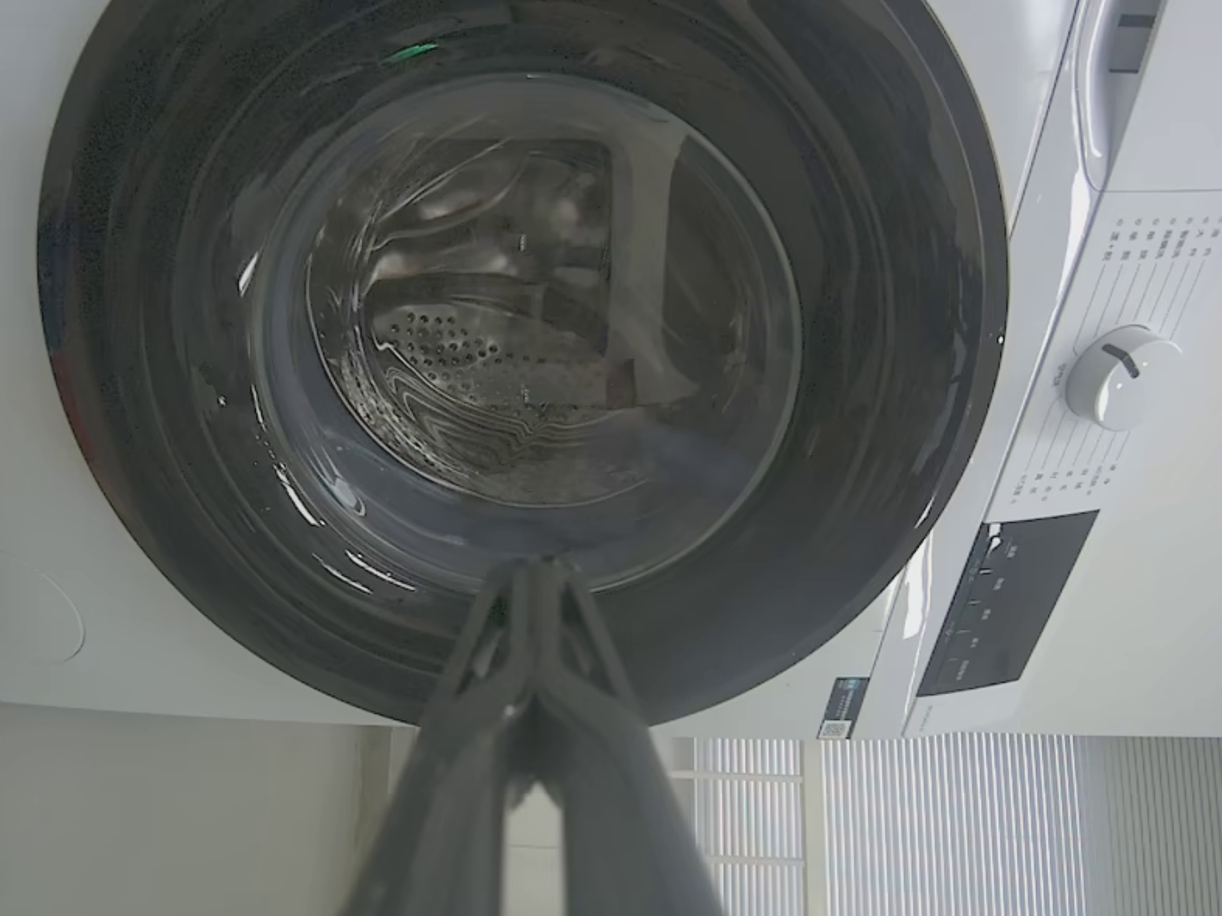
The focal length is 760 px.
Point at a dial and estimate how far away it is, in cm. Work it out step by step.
Pixel: (1117, 384)
Opposite edges: (1097, 422), (1150, 329)
Size in pixels = √((1150 - 1097)² + (422 - 329)²) = 107 px
True size ≈ 5.8 cm
Distance = focal length × true size / size in pixels = 760 × 5.8 / 107 = 41.2 cm
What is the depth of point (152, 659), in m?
0.596
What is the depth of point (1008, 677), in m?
0.578
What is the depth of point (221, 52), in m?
0.331
